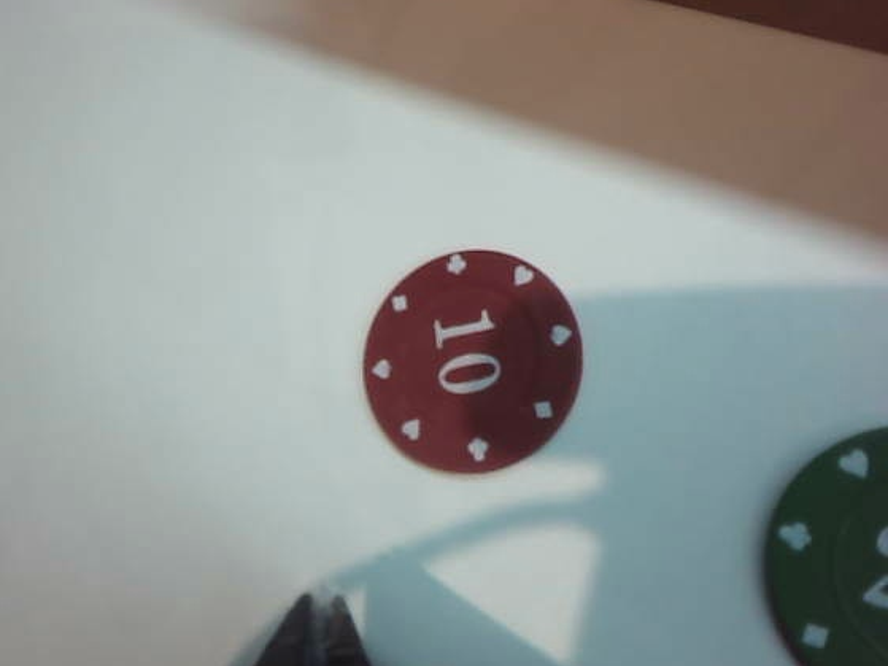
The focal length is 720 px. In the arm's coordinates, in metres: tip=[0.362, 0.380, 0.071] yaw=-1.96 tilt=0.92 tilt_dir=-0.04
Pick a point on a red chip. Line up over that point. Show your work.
Red chip: at (474, 360)
Spot straight below the gripper: (408, 585)
Offset right in the picture ≈ 0.013 m
Offset up in the picture ≈ 0.038 m
Picture right, in the arm's axes = (cos(yaw), sin(yaw)) = (cos(-1.96), sin(-1.96)) = (-0.379, -0.925)
Picture up, in the arm's axes = (-sin(yaw), cos(yaw)) = (0.925, -0.379)
Move = offset right * picture right + offset up * picture up = 0.013 * (-0.379, -0.925) + 0.038 * (0.925, -0.379) = (0.030, -0.026) m
New position = tip + move = (0.362, 0.380) + (0.030, -0.026) = (0.392, 0.354) m
Length of the move = sqrt(0.030^2 + (-0.026)^2) = 0.040 m
Lined up to begin with (within 0.02 m)? 0.040 >= 0.02, so no
